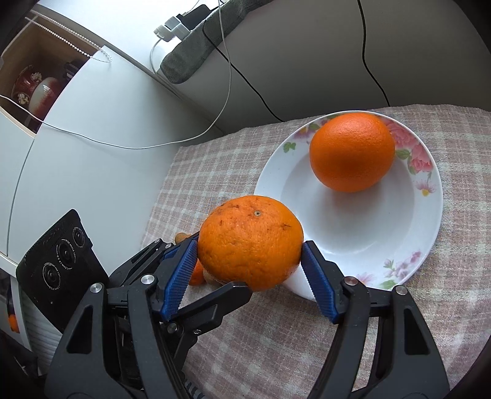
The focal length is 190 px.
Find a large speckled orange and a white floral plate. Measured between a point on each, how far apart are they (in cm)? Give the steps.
Large speckled orange: pixel (251, 238), depth: about 10.3 cm
White floral plate: pixel (379, 233), depth: about 12.6 cm
Offset in the image plane: about 10.7 cm
Depth offset = 12.6 - 10.3 = 2.3 cm
Distance = sqrt(offset in the image plane^2 + depth offset^2) = sqrt(10.7^2 + 2.3^2) = 10.9 cm
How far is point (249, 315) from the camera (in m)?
0.172
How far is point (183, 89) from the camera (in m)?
0.447
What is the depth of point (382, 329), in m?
0.051
